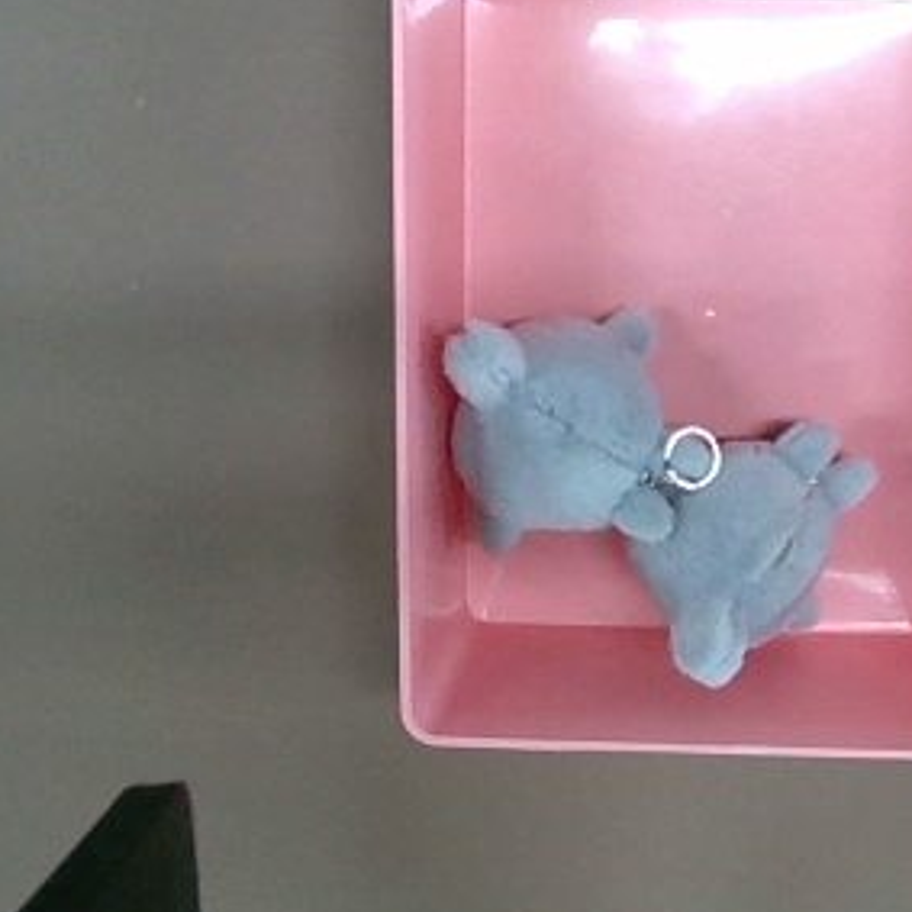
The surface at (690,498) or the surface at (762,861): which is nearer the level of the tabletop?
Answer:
surface at (762,861)
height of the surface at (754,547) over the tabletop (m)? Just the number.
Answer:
0.064
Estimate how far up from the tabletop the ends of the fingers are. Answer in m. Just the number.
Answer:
0.408
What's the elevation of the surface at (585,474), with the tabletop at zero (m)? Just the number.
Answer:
0.066
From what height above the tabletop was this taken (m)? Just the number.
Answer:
0.558
